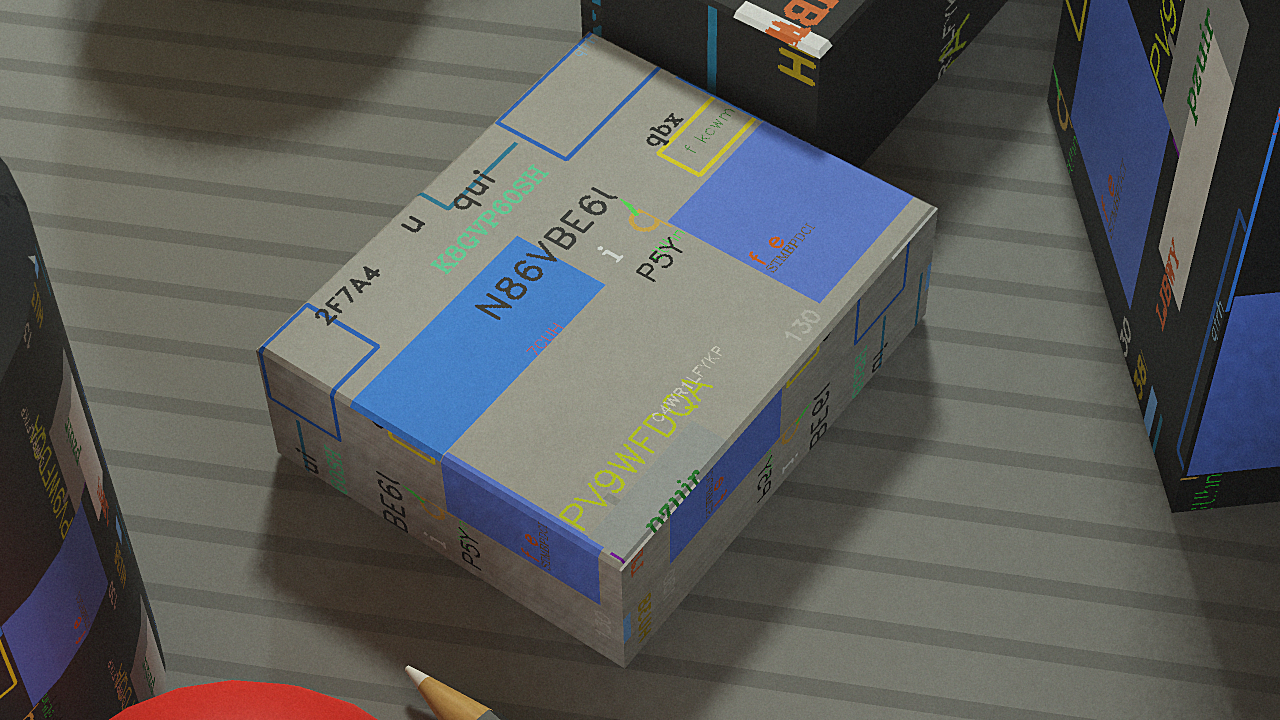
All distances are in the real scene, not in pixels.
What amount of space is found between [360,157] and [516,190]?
0.173 feet

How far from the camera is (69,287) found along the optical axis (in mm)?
424

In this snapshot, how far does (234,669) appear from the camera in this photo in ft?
1.236

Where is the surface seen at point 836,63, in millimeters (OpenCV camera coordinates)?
(32, -48, 405)

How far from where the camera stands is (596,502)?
0.361 m

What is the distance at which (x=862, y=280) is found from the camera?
1.266 feet

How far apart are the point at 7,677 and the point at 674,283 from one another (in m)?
0.124

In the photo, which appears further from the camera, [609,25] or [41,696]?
[609,25]

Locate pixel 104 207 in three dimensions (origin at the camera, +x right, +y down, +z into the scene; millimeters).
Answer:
(-93, -26, 435)

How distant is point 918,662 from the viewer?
1.233 ft

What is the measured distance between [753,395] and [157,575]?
9.7 cm

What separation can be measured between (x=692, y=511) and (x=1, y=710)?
0.344 feet

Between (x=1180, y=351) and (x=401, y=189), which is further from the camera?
(x=401, y=189)

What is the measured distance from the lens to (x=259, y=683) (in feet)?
1.049

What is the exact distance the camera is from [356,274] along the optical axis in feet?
1.274

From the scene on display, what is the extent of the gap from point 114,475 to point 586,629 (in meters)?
0.083

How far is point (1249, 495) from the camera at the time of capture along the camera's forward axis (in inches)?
15.34

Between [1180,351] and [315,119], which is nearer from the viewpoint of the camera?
[1180,351]

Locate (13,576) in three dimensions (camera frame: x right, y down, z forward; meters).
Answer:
(-0.075, 0.026, 0.301)

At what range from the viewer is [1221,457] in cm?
38.1

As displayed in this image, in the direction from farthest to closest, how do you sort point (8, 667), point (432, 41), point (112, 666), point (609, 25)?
point (432, 41) > point (609, 25) > point (112, 666) > point (8, 667)

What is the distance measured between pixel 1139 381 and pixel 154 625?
15.9cm

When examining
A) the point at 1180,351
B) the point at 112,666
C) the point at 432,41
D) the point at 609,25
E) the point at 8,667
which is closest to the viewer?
the point at 8,667
